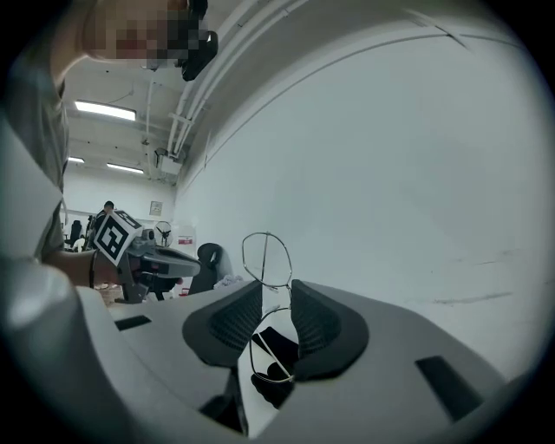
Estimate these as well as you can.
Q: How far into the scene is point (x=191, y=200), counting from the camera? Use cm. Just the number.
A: 187.9
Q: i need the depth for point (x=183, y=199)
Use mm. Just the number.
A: 2516
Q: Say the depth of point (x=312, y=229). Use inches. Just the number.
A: 17.9
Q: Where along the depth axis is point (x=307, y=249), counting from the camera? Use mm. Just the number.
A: 461
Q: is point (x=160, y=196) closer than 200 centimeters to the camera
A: no
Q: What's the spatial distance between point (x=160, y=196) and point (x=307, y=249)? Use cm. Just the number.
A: 569.8
